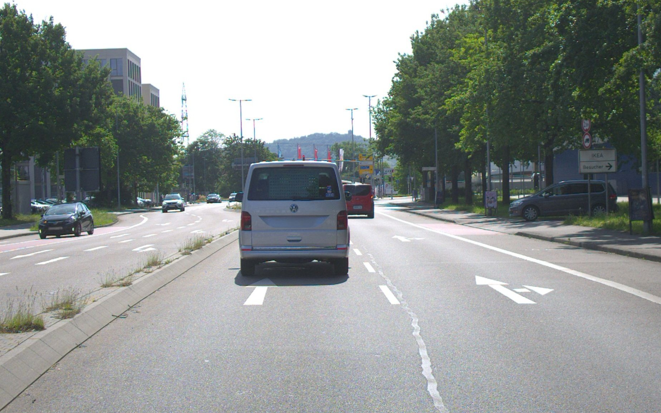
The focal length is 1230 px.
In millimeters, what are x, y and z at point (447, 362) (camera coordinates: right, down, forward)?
(1009, 1334, 10600)

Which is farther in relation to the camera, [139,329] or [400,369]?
[139,329]

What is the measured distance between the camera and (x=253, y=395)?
8913 millimetres

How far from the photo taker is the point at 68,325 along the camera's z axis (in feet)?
37.8

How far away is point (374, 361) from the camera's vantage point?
1053 centimetres

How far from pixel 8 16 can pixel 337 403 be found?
7376 centimetres

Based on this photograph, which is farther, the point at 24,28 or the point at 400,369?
the point at 24,28

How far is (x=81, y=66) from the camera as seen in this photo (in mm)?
78247

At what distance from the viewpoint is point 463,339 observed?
12062 mm

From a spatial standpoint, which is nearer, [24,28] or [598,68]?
[598,68]

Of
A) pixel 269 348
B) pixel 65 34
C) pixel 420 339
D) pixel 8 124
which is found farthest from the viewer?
pixel 65 34

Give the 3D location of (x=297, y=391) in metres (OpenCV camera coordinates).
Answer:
(-0.24, 1.34, 8.94)

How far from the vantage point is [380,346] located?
11.5 metres

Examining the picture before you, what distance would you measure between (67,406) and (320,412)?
5.70 feet

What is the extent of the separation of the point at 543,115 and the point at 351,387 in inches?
2030

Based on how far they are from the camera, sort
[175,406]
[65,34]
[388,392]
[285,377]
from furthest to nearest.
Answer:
[65,34] → [285,377] → [388,392] → [175,406]

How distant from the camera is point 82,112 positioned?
7648 centimetres

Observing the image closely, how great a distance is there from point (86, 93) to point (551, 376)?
7069 cm

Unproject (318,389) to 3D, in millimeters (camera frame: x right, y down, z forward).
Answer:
(-89, 1339, 9061)

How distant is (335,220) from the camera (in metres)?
19.6

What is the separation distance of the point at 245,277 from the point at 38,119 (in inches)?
2227

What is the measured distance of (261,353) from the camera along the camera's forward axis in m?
11.0

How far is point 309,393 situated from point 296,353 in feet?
6.64
